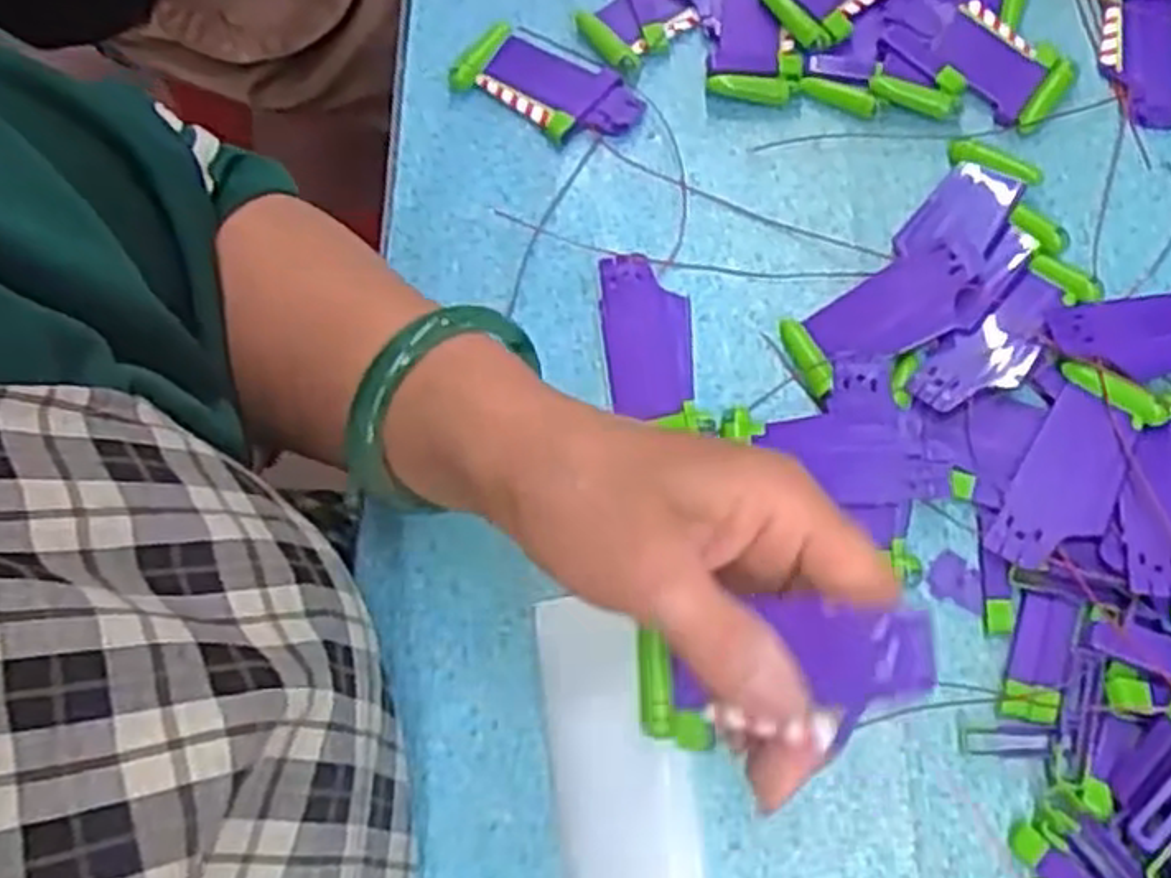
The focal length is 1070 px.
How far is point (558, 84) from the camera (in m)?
0.51
